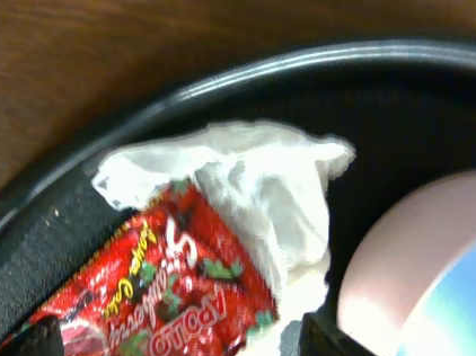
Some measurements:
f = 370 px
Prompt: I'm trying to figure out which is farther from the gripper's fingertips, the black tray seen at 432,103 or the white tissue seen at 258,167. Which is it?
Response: the black tray

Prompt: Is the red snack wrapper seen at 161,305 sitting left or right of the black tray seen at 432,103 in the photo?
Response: left

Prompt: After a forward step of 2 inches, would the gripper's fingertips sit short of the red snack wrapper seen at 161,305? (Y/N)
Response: N

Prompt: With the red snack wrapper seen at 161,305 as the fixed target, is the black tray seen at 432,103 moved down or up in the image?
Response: down

